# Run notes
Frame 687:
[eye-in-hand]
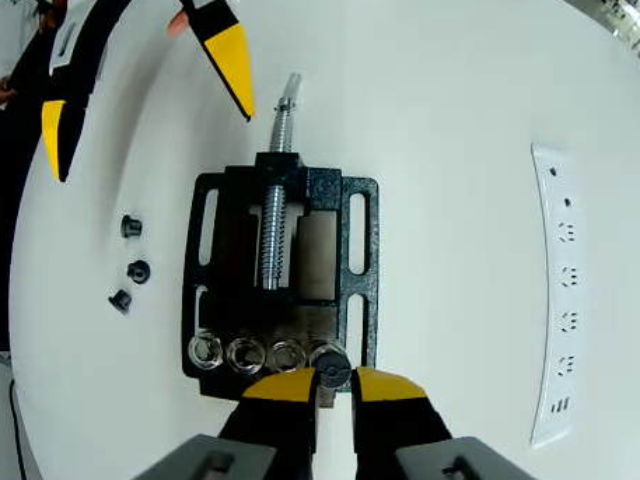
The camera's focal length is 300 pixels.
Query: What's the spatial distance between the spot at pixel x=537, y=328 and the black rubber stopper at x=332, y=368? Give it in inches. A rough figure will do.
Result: around 7 inches
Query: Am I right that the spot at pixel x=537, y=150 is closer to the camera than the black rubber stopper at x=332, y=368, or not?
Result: no
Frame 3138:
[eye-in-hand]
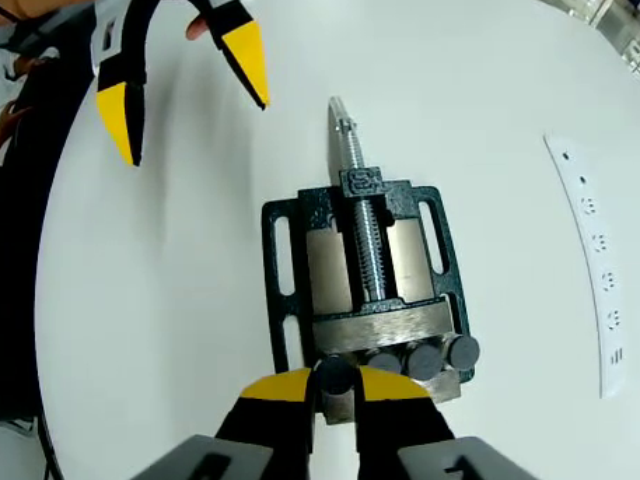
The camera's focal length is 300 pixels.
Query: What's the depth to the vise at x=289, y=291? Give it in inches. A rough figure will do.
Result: around 8 inches
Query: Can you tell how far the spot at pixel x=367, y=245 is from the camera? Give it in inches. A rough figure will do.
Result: around 7 inches
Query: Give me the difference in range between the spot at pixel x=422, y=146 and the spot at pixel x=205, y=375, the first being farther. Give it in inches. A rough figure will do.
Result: around 2 inches
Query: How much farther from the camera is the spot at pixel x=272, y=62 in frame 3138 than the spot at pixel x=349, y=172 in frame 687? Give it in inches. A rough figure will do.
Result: 2 inches
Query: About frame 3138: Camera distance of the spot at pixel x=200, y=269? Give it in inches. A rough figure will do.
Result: around 8 inches
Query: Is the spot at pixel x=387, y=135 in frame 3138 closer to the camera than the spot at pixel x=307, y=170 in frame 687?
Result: no
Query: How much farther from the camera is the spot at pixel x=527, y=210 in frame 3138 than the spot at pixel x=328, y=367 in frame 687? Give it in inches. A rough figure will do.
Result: 3 inches
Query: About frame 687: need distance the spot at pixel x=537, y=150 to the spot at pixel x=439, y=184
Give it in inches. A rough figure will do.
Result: around 5 inches
